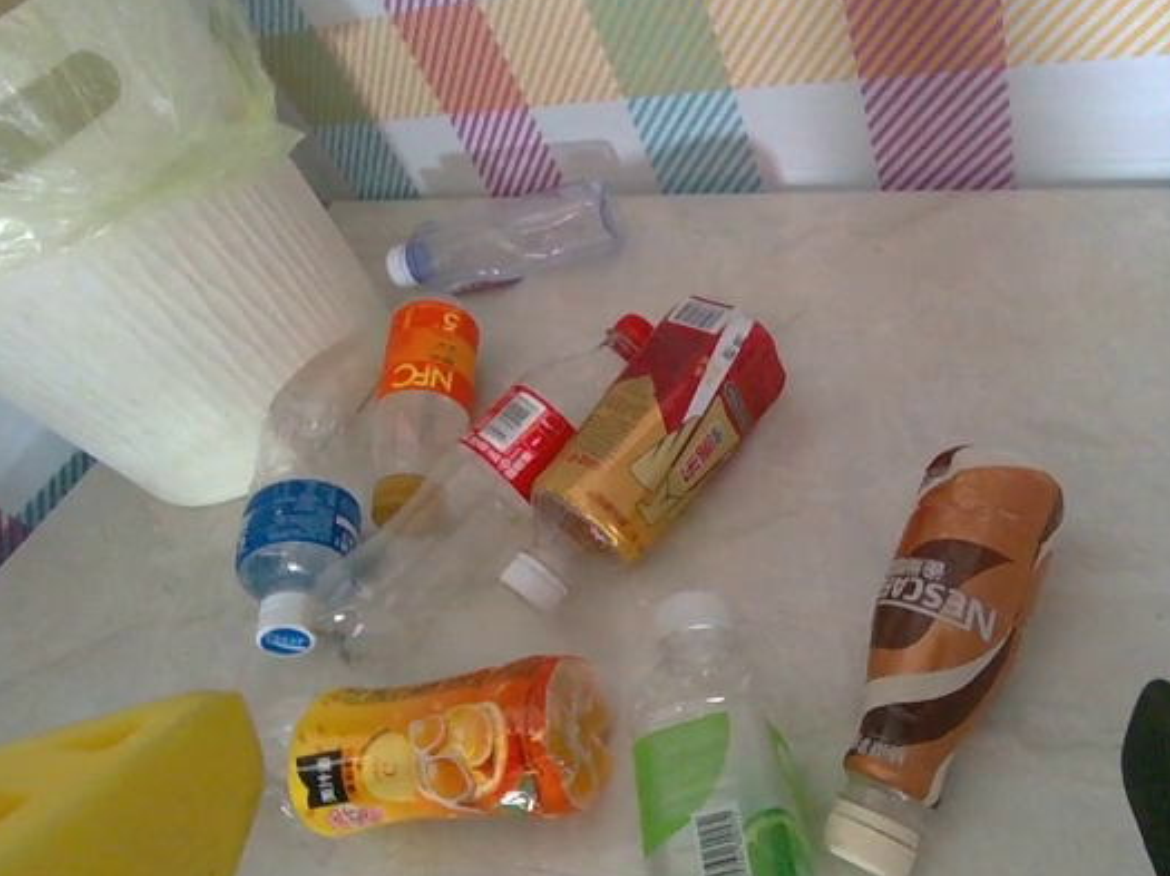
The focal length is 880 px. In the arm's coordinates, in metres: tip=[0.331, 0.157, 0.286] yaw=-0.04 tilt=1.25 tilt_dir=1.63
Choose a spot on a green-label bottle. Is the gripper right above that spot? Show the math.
Green-label bottle: pixel (723, 790)
Going straight down, the gripper lands: below the picture
Offset right in the picture ≈ -0.056 m
Offset up in the picture ≈ 0.078 m
Picture right, in the arm's axes = (cos(yaw), sin(yaw)) = (cos(-0.04), sin(-0.04)) = (0.999, -0.040)
Picture up, in the arm's axes = (-sin(yaw), cos(yaw)) = (0.040, 0.999)
Move = offset right × picture right + offset up × picture up = -0.056 × (0.999, -0.040) + 0.078 × (0.040, 0.999) = (-0.053, 0.080) m
Goal = tip + move = (0.331, 0.157) + (-0.053, 0.080) = (0.278, 0.237) m
Length of the move = √((-0.053)² + 0.080²) = 0.096 m
Lined up (within 0.02 m)? 0.096 ≥ 0.02, so no
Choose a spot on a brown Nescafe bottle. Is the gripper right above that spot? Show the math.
Brown Nescafe bottle: pixel (957, 614)
Going straight down, the gripper lands: below the picture
Offset right in the picture ≈ 0.036 m
Offset up in the picture ≈ 0.130 m
Picture right, in the arm's axes = (cos(yaw), sin(yaw)) = (cos(-0.04), sin(-0.04)) = (0.999, -0.040)
Picture up, in the arm's axes = (-sin(yaw), cos(yaw)) = (0.040, 0.999)
Move = offset right × picture right + offset up × picture up = 0.036 × (0.999, -0.040) + 0.130 × (0.040, 0.999) = (0.041, 0.128) m
Goal = tip + move = (0.331, 0.157) + (0.041, 0.128) = (0.372, 0.285) m
Length of the move = √(0.041² + 0.128²) = 0.134 m
Lined up (within 0.02 m)? 0.134 ≥ 0.02, so no
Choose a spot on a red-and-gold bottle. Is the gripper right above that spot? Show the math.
Red-and-gold bottle: pixel (654, 431)
Going straight down, the gripper lands: below the picture
Offset right in the picture ≈ -0.082 m
Offset up in the picture ≈ 0.250 m
Picture right, in the arm's axes = (cos(yaw), sin(yaw)) = (cos(-0.04), sin(-0.04)) = (0.999, -0.040)
Picture up, in the arm's axes = (-sin(yaw), cos(yaw)) = (0.040, 0.999)
Move = offset right × picture right + offset up × picture up = -0.082 × (0.999, -0.040) + 0.250 × (0.040, 0.999) = (-0.072, 0.253) m
Goal = tip + move = (0.331, 0.157) + (-0.072, 0.253) = (0.259, 0.410) m
Length of the move = √((-0.072)² + 0.253²) = 0.263 m
Lined up (within 0.02 m)? 0.263 ≥ 0.02, so no
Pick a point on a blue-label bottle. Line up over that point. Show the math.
Blue-label bottle: pixel (288, 531)
Going straight down, the gripper lands: below the picture
Offset right in the picture ≈ -0.294 m
Offset up in the picture ≈ 0.241 m
Picture right, in the arm's axes = (cos(yaw), sin(yaw)) = (cos(-0.04), sin(-0.04)) = (0.999, -0.040)
Picture up, in the arm's axes = (-sin(yaw), cos(yaw)) = (0.040, 0.999)
Move = offset right × picture right + offset up × picture up = -0.294 × (0.999, -0.040) + 0.241 × (0.040, 0.999) = (-0.284, 0.253) m
Goal = tip + move = (0.331, 0.157) + (-0.284, 0.253) = (0.047, 0.410) m
Length of the move = √((-0.284)² + 0.253²) = 0.380 m
Lined up before the move (within 0.02 m)? 0.380 ≥ 0.02, so no
